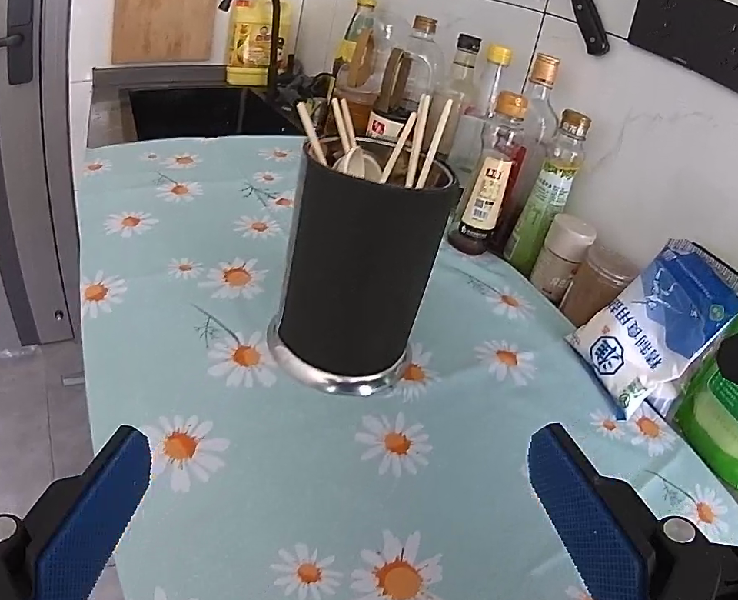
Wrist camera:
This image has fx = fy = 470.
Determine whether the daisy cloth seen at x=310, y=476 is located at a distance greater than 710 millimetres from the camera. nope
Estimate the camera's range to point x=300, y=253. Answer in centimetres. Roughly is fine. It's roughly 31 centimetres from the lens.
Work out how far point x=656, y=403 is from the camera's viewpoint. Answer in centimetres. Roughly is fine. Close to 41 centimetres.
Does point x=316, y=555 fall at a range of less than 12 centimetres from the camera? nope
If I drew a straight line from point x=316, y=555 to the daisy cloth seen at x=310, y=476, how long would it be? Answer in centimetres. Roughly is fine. It's about 6 centimetres.
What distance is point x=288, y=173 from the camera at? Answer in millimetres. Roughly 665 millimetres.
